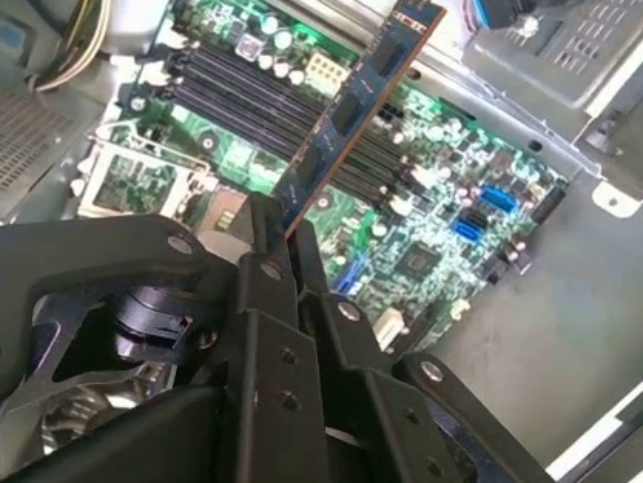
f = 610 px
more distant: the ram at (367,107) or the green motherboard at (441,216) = green motherboard
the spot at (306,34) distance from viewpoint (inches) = 12
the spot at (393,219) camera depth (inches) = 14
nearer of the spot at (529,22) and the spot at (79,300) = spot at (79,300)
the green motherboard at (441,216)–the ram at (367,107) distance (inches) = 9
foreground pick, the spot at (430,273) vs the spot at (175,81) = spot at (175,81)
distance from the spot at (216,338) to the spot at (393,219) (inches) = 10
